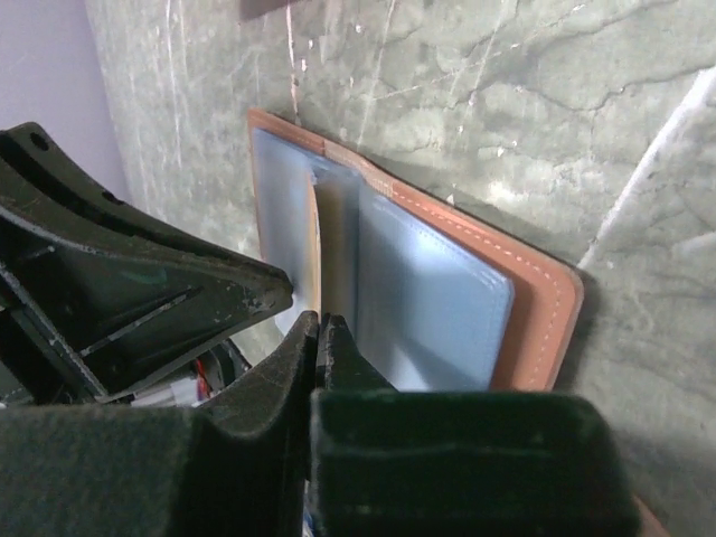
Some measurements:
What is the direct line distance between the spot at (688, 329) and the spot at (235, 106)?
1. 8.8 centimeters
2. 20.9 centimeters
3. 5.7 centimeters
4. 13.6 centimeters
2
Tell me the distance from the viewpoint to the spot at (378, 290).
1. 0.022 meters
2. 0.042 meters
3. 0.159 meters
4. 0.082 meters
3
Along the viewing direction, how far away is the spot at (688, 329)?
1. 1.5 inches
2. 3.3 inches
2
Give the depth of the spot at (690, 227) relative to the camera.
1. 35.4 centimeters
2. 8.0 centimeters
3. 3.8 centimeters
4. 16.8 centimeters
2
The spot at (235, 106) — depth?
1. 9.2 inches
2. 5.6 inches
1
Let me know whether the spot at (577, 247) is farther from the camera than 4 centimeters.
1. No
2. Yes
2
